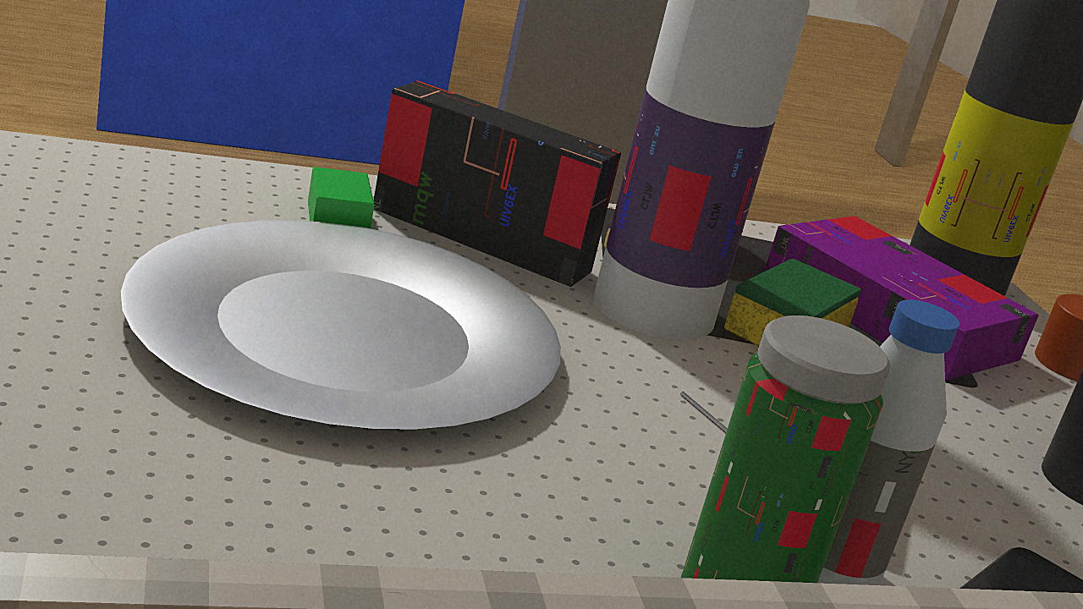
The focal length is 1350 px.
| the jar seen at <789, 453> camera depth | 59.0 cm |
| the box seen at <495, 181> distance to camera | 96.3 cm |
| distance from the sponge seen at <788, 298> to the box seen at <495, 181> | 22.2 cm |
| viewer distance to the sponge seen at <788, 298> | 93.5 cm |
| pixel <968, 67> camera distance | 534.3 cm |
